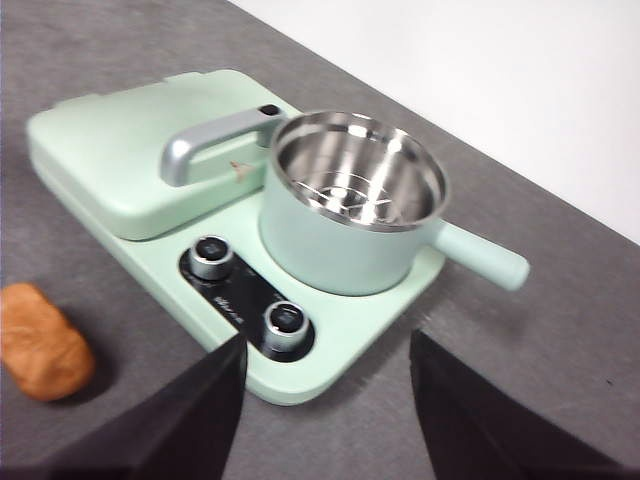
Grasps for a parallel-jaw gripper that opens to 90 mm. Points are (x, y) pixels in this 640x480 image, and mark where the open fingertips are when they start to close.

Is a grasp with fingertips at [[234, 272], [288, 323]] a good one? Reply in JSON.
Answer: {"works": false, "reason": "finger_hits_object"}

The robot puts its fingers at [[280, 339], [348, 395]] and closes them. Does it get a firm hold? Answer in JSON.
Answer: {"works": false, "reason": "finger_hits_object"}

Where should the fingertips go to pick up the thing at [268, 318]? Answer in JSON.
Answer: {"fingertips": [[249, 320], [318, 341]]}

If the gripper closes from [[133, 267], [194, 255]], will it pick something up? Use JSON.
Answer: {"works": false, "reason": "finger_hits_object"}

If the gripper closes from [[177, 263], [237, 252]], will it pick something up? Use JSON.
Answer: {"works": true}

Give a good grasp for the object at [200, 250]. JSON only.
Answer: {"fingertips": [[181, 268], [238, 259]]}

